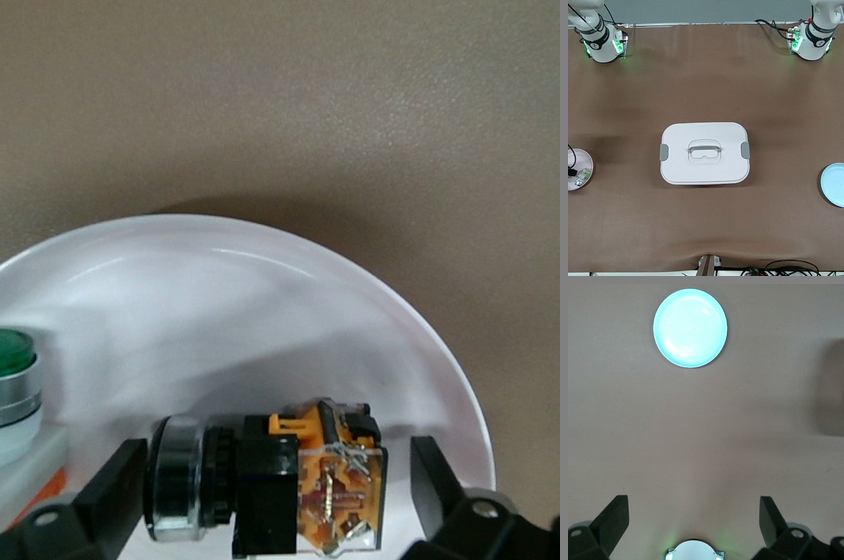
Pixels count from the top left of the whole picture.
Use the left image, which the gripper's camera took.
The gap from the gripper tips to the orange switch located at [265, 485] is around 1.4 in.
